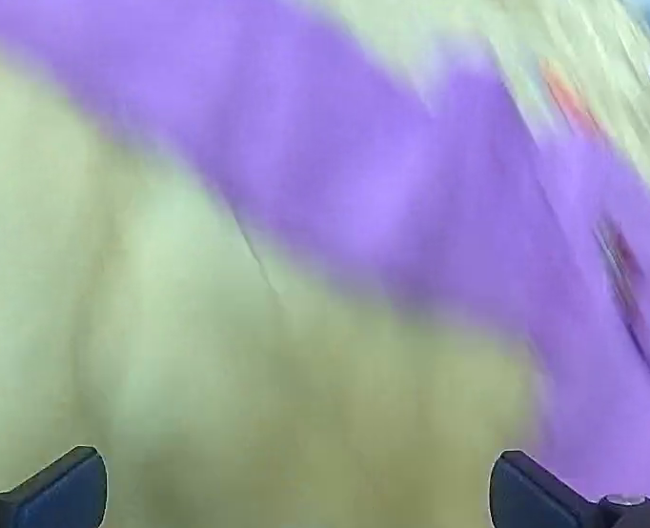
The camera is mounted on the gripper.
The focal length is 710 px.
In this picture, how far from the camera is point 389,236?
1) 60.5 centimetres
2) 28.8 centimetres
2
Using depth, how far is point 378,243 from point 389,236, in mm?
7 millimetres
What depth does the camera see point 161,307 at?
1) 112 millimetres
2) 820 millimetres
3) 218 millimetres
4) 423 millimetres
3
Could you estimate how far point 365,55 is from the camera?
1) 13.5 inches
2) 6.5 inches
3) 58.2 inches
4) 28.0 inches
1
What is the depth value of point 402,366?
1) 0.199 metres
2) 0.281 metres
2
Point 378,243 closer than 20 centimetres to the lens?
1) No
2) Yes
1
